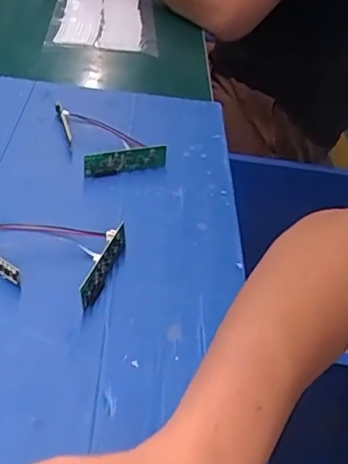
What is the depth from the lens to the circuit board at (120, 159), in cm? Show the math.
Opposite edges: (83, 166), (166, 155)
Real span across the line of sight ≈ 7.9 cm
Span in pixels = √((166 - 83)² + (166 - 155)²) = 84 px
Focal length ≈ 550 px
Depth = focal length · real span / span in pixels = 550 · 7.9 / 84 = 51.7 cm
